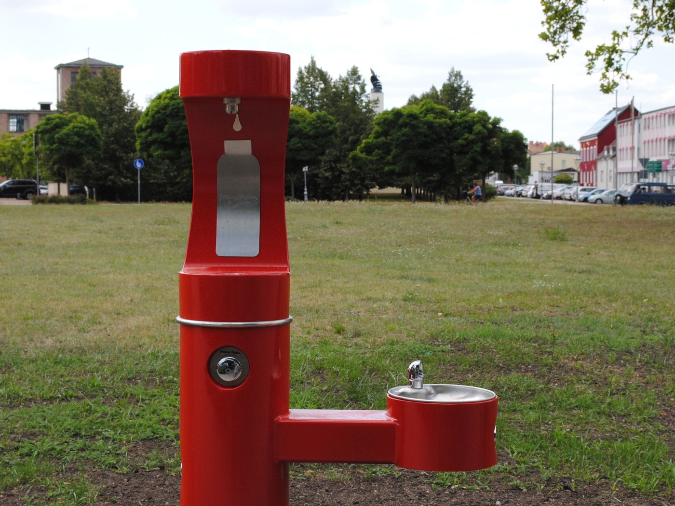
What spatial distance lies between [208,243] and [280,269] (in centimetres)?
22

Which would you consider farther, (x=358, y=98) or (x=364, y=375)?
(x=358, y=98)

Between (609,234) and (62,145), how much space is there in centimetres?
3356

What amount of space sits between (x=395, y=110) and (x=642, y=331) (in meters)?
44.2

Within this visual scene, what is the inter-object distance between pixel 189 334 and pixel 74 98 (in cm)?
7561

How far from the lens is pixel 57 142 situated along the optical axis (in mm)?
42908

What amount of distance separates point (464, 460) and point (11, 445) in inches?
113

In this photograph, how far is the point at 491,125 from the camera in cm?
4922

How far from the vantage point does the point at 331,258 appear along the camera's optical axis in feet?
43.2

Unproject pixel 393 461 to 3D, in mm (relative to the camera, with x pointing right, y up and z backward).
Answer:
(143, -537, -1915)

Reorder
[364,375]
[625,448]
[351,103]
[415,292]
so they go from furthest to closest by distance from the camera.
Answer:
[351,103] → [415,292] → [364,375] → [625,448]

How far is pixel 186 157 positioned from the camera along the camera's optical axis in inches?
1823

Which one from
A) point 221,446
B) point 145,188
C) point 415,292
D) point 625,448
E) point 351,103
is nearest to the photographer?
point 221,446

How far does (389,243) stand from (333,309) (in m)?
8.68

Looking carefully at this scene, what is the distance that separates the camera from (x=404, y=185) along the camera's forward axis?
69.8 meters

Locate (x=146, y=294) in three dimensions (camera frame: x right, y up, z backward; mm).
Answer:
(-2256, -493, -8826)

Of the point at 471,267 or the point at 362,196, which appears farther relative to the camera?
the point at 362,196

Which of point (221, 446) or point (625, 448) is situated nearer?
point (221, 446)

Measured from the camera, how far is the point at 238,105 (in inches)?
77.0

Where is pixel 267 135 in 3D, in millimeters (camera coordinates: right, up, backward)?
(-188, 317, -2009)

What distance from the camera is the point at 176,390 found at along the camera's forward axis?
4.81 meters

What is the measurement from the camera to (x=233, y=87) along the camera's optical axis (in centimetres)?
186

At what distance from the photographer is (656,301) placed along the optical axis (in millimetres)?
8276
